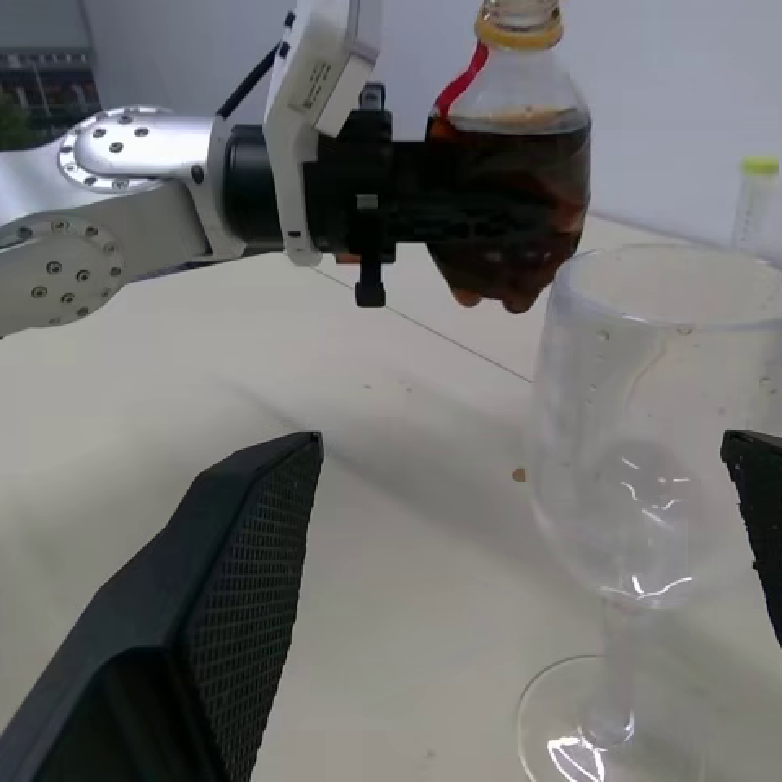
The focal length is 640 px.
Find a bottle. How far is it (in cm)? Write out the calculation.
Pixel: (515, 114)
Edges: (452, 156), (588, 156)
Apparent span = 588 − 452 = 136 px
Actual span ≈ 5.3 cm
Distance = focal length × actual span / apparent span = 640 × 5.3 / 136 = 24.9 cm
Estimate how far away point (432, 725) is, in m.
0.229
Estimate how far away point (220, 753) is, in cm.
6.3
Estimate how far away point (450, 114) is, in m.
0.238
